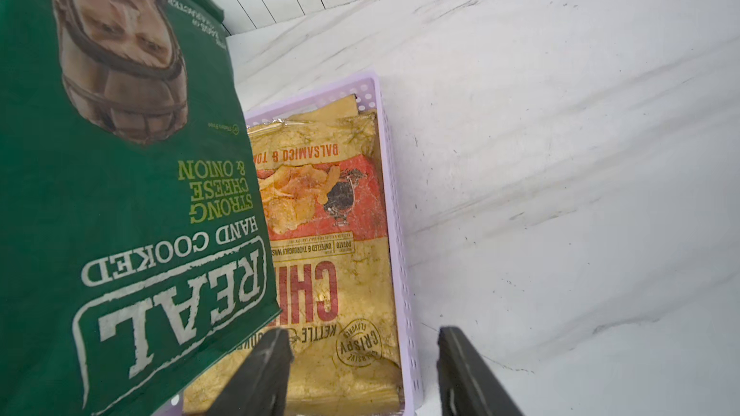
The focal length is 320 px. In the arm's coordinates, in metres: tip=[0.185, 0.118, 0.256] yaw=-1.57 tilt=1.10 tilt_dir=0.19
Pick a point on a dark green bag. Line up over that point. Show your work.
Dark green bag: at (65, 172)
Going straight down, the gripper lands at: (462, 380)
Error right in the image ≈ -0.115 m
Error up in the image ≈ 0.057 m
Image right, in the arm's axes = (cos(yaw), sin(yaw)) = (cos(-1.57), sin(-1.57)) = (0.001, -1.000)
Image up, in the arm's axes = (-sin(yaw), cos(yaw)) = (1.000, 0.001)
Move = error right × image right + error up × image up = -0.115 × (0.001, -1.000) + 0.057 × (1.000, 0.001) = (0.057, 0.115) m
Target = tip + move = (0.185, 0.118) + (0.057, 0.115) = (0.242, 0.233) m
Distance to move = √(0.057² + 0.115²) = 0.128 m
Already lined up (within 0.02 m)? 0.128 ≥ 0.02, so no
